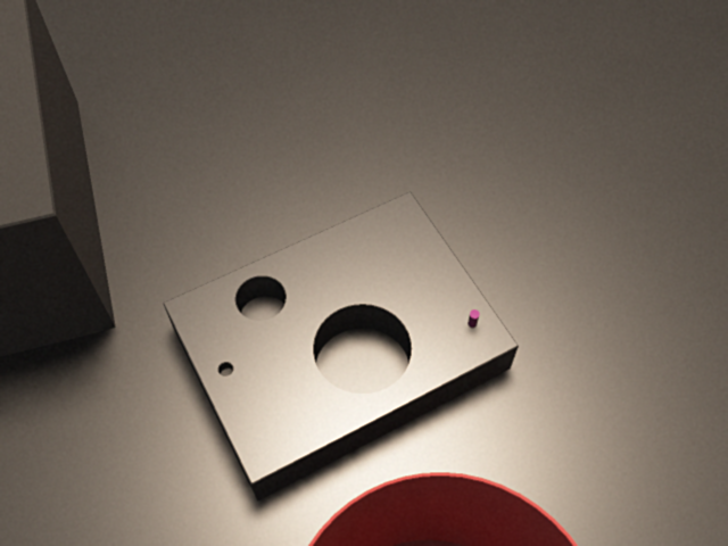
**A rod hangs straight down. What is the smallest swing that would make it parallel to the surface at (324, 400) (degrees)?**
90 deg.

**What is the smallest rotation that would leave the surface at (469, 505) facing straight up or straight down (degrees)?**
86 deg.

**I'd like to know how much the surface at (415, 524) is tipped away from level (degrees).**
81 deg.

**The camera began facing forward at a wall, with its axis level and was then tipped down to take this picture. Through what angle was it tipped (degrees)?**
60 deg.

